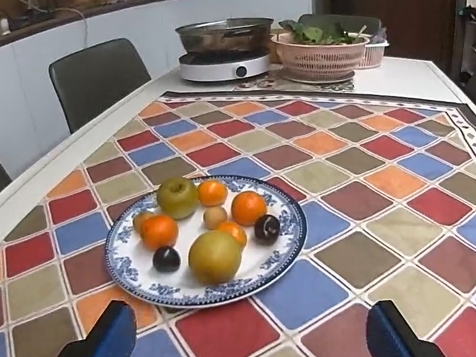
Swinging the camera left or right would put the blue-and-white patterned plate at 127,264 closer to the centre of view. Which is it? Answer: Left.
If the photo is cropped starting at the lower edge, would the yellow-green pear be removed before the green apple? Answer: Yes.
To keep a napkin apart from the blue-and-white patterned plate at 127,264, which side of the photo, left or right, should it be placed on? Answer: Right.
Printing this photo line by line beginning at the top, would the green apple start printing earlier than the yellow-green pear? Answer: Yes.
